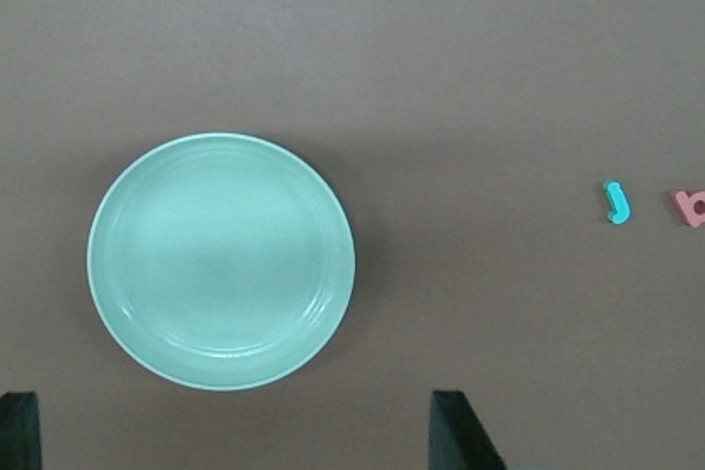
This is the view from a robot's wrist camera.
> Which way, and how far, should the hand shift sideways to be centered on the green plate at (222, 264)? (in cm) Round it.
Left: 3 centimetres.
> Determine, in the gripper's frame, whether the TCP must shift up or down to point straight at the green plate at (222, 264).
Down.
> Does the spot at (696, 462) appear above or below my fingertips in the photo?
Below.
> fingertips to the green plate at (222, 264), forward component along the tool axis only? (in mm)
Roughly 344 millimetres.
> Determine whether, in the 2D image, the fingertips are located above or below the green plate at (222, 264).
Below.
